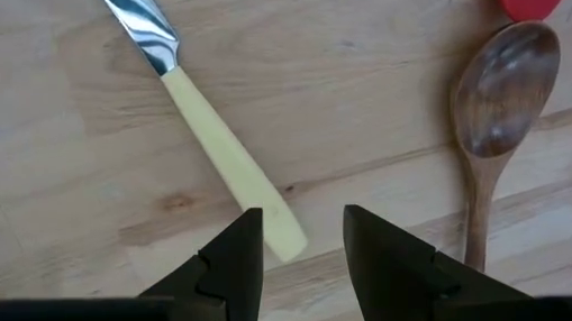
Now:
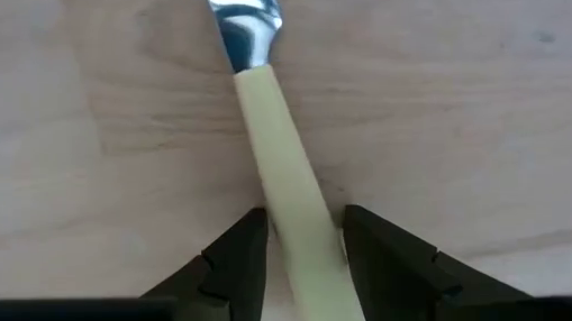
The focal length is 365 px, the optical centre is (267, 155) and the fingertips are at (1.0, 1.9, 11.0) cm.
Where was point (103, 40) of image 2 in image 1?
[82, 63]
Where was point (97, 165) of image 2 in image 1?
[84, 142]
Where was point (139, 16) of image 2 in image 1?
[104, 47]
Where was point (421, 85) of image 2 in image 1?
[282, 76]
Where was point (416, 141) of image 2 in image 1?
[285, 110]
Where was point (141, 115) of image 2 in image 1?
[111, 107]
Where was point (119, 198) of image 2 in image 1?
[101, 163]
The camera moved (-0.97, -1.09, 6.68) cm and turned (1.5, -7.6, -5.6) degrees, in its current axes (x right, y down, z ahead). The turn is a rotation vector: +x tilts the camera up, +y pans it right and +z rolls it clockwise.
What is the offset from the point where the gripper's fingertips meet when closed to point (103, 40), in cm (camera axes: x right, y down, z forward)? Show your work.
Same point in image 1: (82, 63)
Lens distortion: small
With the camera's turn undone = (82, 63) rotated by (-1.5, 7.6, 5.6) degrees = (149, 63)
Shift in x = 149 - 103 = 46 px
Pixels from centre = 149 - 267 = -118 px
Depth = (focal length × move right - pixels from centre × move ahead) / shift = (365 × (-0.97) - (-118) × 6.68) / 46 = (-354.05 - (-788.24)) / 46 = 434.19 / 46 = 9.4 cm
Right of the camera = (x - centre x) × depth / focal length = (103 - 267) × 9.4 / 365 = -4.2 cm
Down from the camera = (y - centre y) × depth / focal length = (40 - 155) × 9.4 / 365 = -3.0 cm
Offset = (right, down, depth) - fingertips = (-4.2, -3.0, 9.4) - (1.0, 1.9, 11.0) = (-5.2, -4.9, -1.6) cm
If I closed now, would that point be between the fingertips? no
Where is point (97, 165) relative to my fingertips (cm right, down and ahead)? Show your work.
Same point in image 1: (84, 142)
Lens distortion: small
With the camera's turn undone = (84, 142) rotated by (-1.5, 7.6, 5.6) degrees = (143, 137)
Shift in x = 143 - 97 = 46 px
Pixels from centre = 143 - 267 = -124 px
Depth = (focal length × move right - pixels from centre × move ahead) / shift = (365 × (-0.97) - (-124) × 6.68) / 46 = (-354.05 - (-828.32)) / 46 = 474.27 / 46 = 10.3 cm
Right of the camera = (x - centre x) × depth / focal length = (97 - 267) × 10.3 / 365 = -4.8 cm
Down from the camera = (y - centre y) × depth / focal length = (165 - 155) × 10.3 / 365 = 0.3 cm
Offset = (right, down, depth) - fingertips = (-4.8, 0.3, 10.3) - (1.0, 1.9, 11.0) = (-5.8, -1.6, -0.7) cm
If I closed now, would that point be between the fingertips? no
